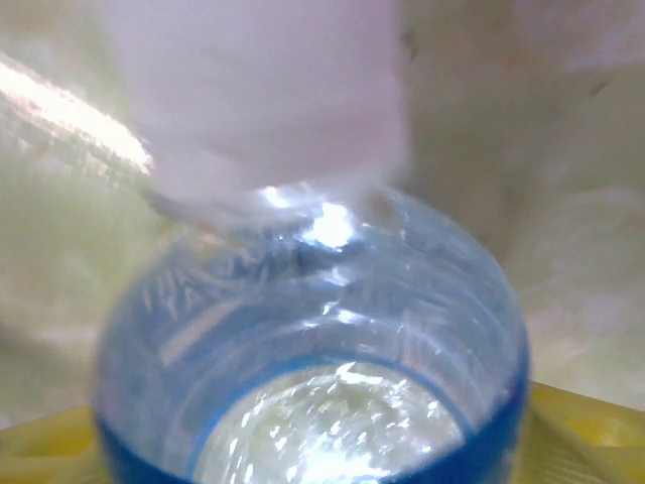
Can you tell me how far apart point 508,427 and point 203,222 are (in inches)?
3.11

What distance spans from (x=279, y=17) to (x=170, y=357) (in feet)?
0.287

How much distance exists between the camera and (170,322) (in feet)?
0.342

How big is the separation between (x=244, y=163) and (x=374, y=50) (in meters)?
0.034

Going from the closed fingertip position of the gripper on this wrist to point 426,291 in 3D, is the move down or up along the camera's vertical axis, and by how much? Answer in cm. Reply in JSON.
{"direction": "up", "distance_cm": 2.4}

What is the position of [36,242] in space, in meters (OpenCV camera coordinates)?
(-0.072, 0.000, 0.096)

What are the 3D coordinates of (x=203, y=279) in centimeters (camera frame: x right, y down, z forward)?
(-3.1, 0.9, 9.9)

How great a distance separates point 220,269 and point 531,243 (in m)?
0.075

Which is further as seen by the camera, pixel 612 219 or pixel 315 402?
pixel 315 402

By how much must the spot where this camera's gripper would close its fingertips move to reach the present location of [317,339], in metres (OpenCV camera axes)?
(-0.004, -0.010, 0.013)

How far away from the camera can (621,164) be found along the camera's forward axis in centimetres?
8.1

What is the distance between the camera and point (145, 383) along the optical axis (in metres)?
0.110

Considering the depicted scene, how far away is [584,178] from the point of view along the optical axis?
8.3 cm

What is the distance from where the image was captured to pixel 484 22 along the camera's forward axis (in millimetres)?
69

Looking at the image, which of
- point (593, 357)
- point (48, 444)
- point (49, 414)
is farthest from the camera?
point (49, 414)

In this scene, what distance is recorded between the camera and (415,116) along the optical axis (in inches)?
3.06

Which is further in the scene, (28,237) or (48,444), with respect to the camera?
(28,237)

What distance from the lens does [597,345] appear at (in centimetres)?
10.8

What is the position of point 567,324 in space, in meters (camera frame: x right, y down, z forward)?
(0.065, 0.022, 0.104)

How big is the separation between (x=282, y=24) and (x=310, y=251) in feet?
0.158

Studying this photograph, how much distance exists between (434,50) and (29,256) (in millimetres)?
106

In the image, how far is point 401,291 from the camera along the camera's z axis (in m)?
0.099

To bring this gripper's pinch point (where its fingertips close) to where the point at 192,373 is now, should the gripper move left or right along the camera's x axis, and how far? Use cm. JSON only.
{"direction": "left", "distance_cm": 3.8}

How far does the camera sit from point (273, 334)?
10.5cm

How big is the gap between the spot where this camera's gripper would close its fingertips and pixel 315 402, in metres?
0.024

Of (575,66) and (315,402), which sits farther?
(315,402)

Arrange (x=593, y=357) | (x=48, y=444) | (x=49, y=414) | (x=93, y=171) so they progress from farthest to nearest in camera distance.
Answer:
(x=49, y=414), (x=593, y=357), (x=93, y=171), (x=48, y=444)
